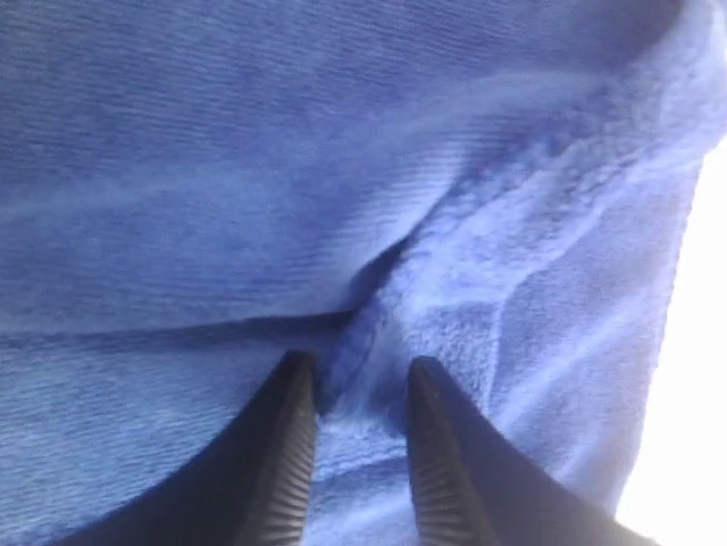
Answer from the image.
which nearer the surface at x=668, y=526 vs the surface at x=182, y=183: The surface at x=182, y=183
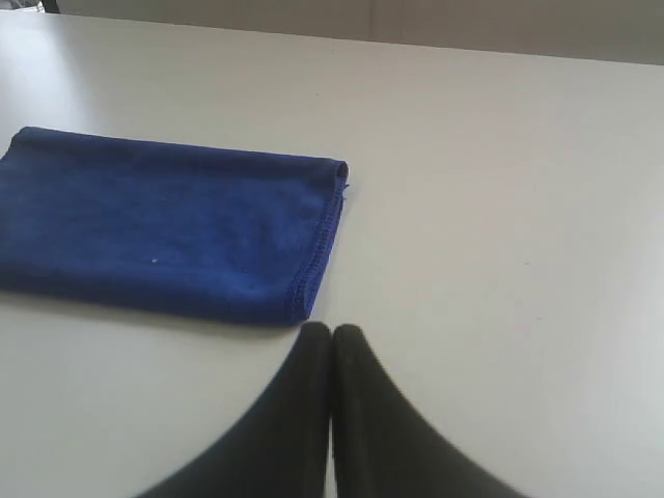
which nearer the blue towel at x=167, y=222 vs the surface at x=280, y=347: The surface at x=280, y=347
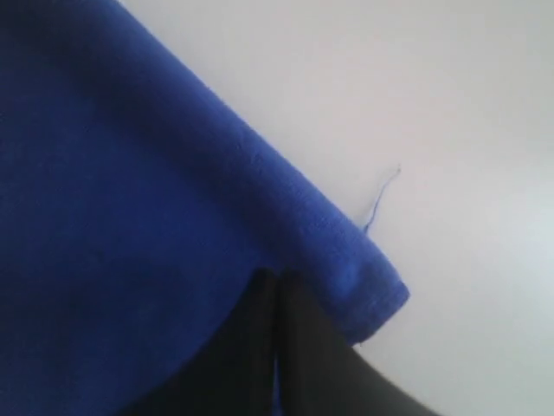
which nearer the surface at x=69, y=386 vs the surface at x=386, y=71: The surface at x=69, y=386
